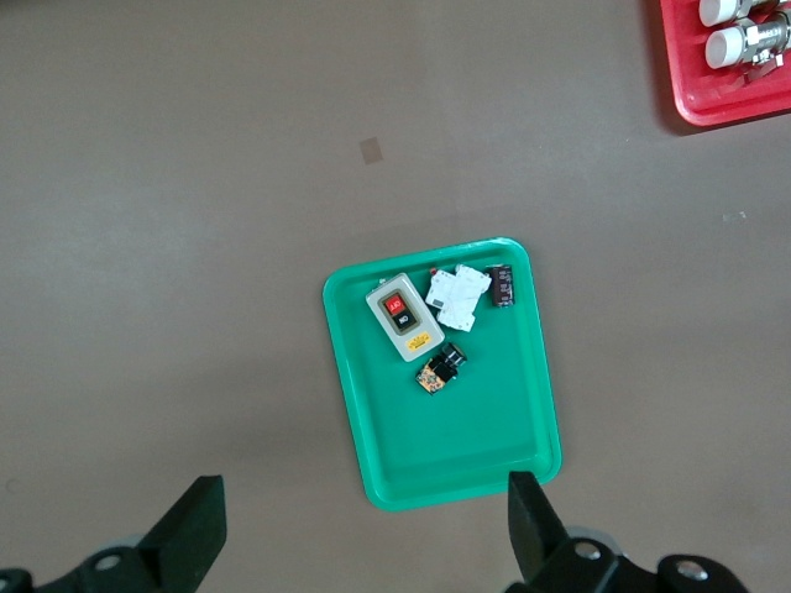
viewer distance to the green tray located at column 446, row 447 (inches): 25.7
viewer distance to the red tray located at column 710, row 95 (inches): 23.3
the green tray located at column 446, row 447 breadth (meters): 0.264
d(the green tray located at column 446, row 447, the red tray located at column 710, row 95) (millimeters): 562
